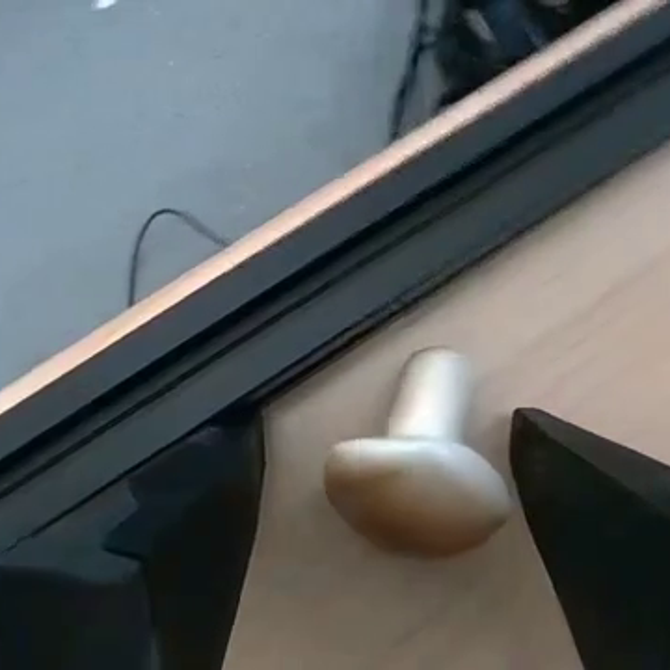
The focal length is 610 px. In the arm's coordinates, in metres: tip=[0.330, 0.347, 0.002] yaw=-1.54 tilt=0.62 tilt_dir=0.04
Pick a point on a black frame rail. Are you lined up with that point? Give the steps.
Black frame rail: at (291, 319)
Where the gripper would land if it went straight down: (390, 446)
Offset right in the picture ≈ -0.017 m
Offset up in the picture ≈ 0.021 m
Picture right, in the arm's axes = (cos(yaw), sin(yaw)) = (cos(-1.54), sin(-1.54)) = (0.031, -1.000)
Picture up, in the arm's axes = (-sin(yaw), cos(yaw)) = (1.000, 0.031)
Move = offset right × picture right + offset up × picture up = -0.017 × (0.031, -1.000) + 0.021 × (1.000, 0.031) = (0.020, 0.018) m
Target = tip + move = (0.330, 0.347) + (0.020, 0.018) = (0.350, 0.365) m
Distance to move = √(0.020² + 0.018²) = 0.027 m
Lined up (within 0.02 m)? 0.027 ≥ 0.02, so no
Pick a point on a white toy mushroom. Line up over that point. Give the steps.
White toy mushroom: at (414, 479)
Where the gripper would land if it went straight down: (390, 446)
Offset right in the picture ≈ 0.002 m
Offset up in the picture ≈ -0.007 m
Picture right, in the arm's axes = (cos(yaw), sin(yaw)) = (cos(-1.54), sin(-1.54)) = (0.031, -1.000)
Picture up, in the arm's axes = (-sin(yaw), cos(yaw)) = (1.000, 0.031)
Move = offset right × picture right + offset up × picture up = 0.002 × (0.031, -1.000) + (-0.007) × (1.000, 0.031) = (-0.007, -0.002) m
Target = tip + move = (0.330, 0.347) + (-0.007, -0.002) = (0.323, 0.345) m
Distance to move = √((-0.007)² + (-0.002)²) = 0.007 m
Lined up to begin with (within 0.02 m)? 0.007 < 0.02, so yes
